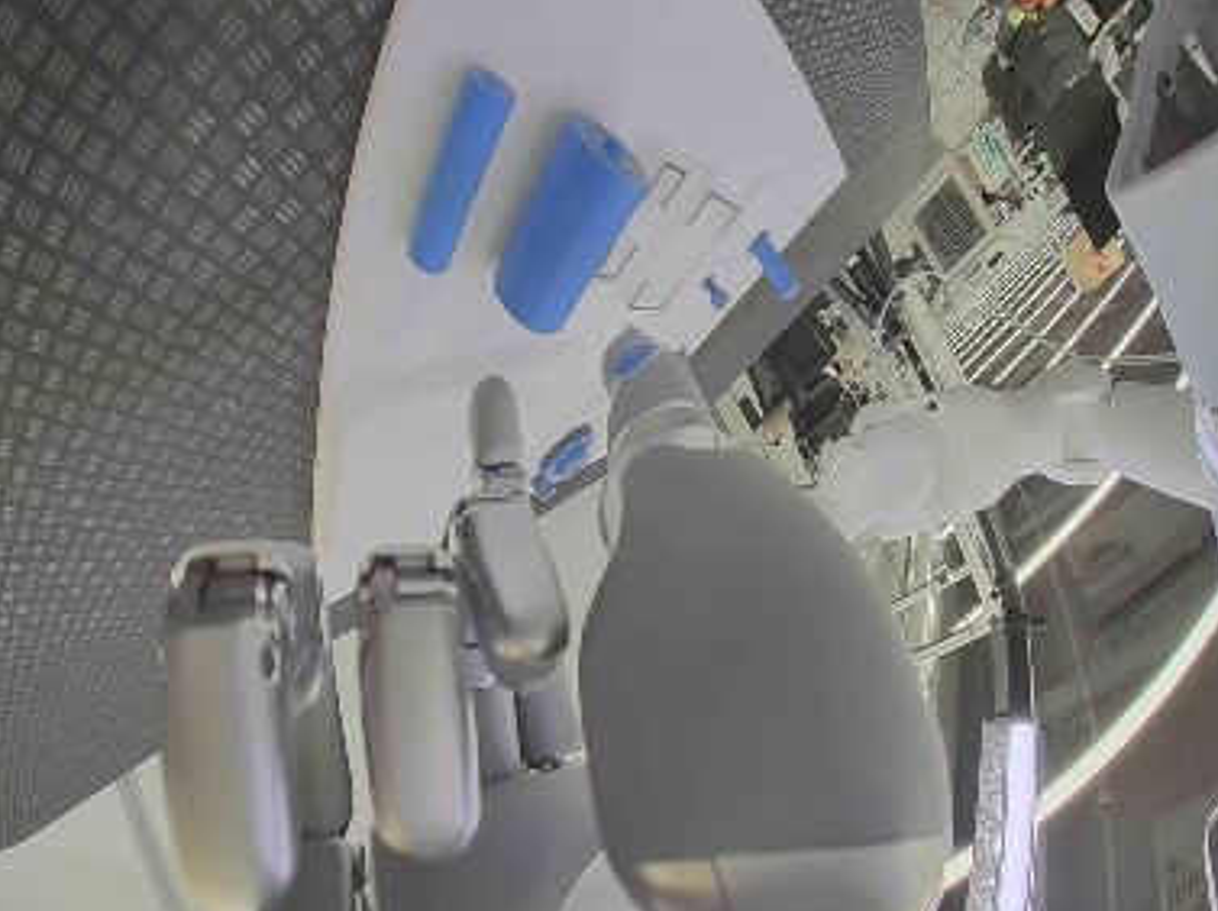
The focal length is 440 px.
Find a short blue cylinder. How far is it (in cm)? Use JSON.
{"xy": [476, 124], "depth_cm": 9.1}
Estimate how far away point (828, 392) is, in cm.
191.5
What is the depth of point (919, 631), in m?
2.321
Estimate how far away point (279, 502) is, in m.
0.185
